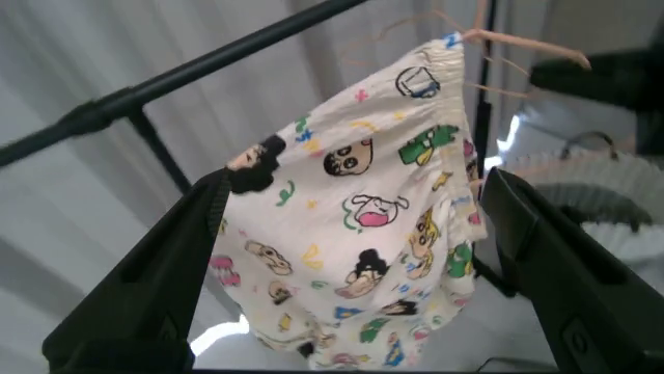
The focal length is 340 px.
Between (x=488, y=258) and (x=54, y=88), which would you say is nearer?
(x=54, y=88)

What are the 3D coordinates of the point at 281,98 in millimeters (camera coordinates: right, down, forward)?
(-135, -267, 981)

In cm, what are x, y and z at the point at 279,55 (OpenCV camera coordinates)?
(-13.1, -36.3, 90.7)

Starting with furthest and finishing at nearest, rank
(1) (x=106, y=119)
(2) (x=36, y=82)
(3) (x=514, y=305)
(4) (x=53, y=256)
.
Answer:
(3) (x=514, y=305) → (4) (x=53, y=256) → (2) (x=36, y=82) → (1) (x=106, y=119)

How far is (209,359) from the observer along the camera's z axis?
1.245 m

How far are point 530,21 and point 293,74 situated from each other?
3.316 feet

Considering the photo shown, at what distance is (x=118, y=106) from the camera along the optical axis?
356 millimetres

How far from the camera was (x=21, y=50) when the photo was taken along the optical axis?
0.624 metres

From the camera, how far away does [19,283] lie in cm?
85.5

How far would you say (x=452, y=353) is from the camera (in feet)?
3.683

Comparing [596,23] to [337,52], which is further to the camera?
[596,23]

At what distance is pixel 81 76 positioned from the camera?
0.707 meters

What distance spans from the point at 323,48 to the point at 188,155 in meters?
0.483

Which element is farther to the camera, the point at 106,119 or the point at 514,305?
the point at 514,305

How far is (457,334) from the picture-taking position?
1.162 metres

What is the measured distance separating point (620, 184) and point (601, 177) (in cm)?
5.4

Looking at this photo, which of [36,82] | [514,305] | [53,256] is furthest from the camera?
[514,305]

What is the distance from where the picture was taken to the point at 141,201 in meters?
0.930

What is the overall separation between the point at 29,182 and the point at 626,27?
6.621 ft

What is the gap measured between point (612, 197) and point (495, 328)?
570 mm

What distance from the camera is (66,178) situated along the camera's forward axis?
799 mm

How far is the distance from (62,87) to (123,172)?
9.70 inches

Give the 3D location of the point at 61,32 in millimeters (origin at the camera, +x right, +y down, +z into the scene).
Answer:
(-522, -309, 653)
